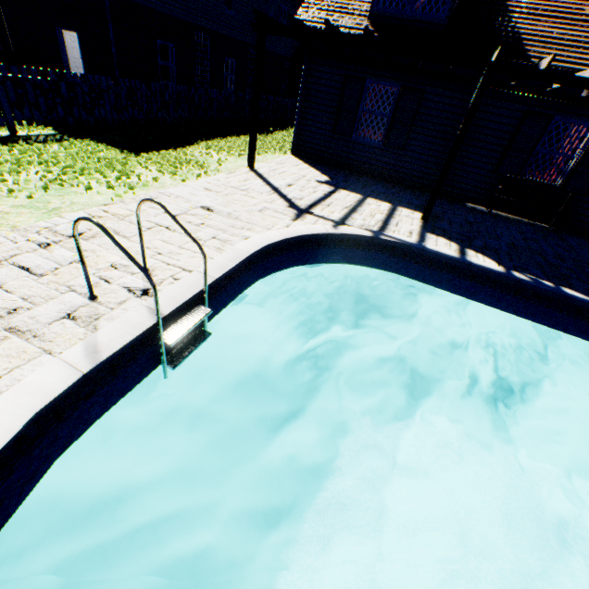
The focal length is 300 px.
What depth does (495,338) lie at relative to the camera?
5.87 m

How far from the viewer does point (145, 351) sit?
9.82 feet

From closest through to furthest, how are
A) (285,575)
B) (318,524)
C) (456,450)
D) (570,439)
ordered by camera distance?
(285,575) → (318,524) → (456,450) → (570,439)

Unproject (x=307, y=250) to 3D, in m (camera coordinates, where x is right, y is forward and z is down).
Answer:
(0.25, 5.50, -0.82)

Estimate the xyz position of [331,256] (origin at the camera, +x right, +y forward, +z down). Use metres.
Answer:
(0.72, 5.82, -0.76)

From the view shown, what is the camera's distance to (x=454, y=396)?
610 centimetres

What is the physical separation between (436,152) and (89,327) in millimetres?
9902

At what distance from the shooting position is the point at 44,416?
7.12ft

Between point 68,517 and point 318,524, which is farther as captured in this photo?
point 318,524

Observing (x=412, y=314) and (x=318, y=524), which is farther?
(x=412, y=314)

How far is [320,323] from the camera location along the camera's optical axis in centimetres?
691

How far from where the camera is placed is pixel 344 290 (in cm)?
641

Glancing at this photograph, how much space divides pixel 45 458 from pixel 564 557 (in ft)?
21.0

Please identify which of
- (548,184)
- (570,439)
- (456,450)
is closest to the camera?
(456,450)

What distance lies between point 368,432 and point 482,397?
2876mm

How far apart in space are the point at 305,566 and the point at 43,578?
8.64 feet

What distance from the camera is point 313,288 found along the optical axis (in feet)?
20.3

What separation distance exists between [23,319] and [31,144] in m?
6.49

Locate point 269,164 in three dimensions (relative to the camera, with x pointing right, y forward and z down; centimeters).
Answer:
(-77, 892, -393)

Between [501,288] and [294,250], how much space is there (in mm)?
3837

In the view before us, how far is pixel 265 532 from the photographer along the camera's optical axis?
12.4 ft

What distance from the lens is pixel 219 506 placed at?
391 cm

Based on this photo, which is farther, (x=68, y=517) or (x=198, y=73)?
(x=198, y=73)
